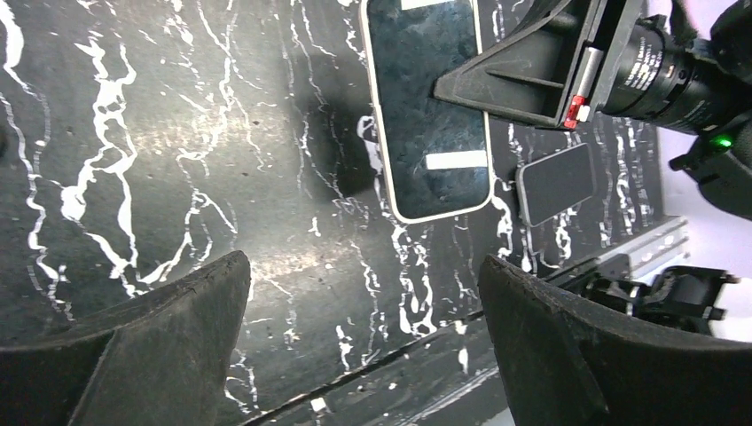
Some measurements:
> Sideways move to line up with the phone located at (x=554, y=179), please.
22.7 cm to the right
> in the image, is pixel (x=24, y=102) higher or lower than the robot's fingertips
higher
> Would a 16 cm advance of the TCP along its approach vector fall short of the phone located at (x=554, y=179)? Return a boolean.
true
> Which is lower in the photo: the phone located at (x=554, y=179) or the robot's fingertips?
the robot's fingertips
